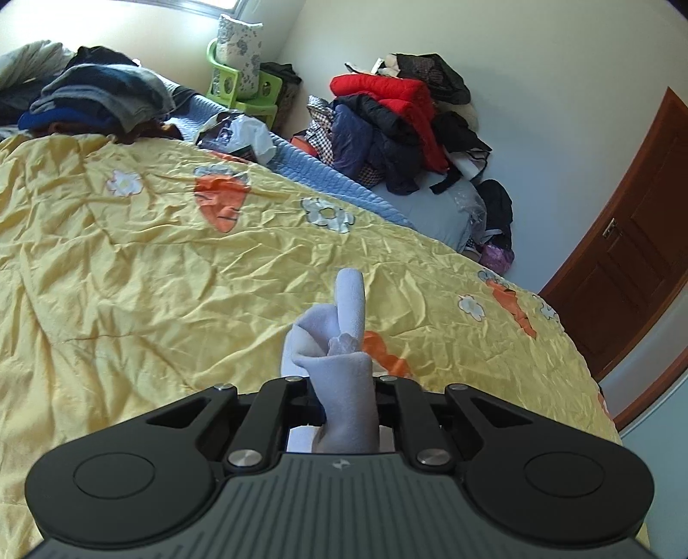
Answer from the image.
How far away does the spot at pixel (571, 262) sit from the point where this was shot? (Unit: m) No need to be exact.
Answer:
1.68
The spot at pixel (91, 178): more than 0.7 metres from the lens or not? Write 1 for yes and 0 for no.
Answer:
0
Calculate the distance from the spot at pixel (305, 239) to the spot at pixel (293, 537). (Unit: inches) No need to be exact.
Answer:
17
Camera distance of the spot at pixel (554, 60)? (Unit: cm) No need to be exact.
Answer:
127
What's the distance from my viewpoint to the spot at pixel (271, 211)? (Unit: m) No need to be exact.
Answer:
0.47
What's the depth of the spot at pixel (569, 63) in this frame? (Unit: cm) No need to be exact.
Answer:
123
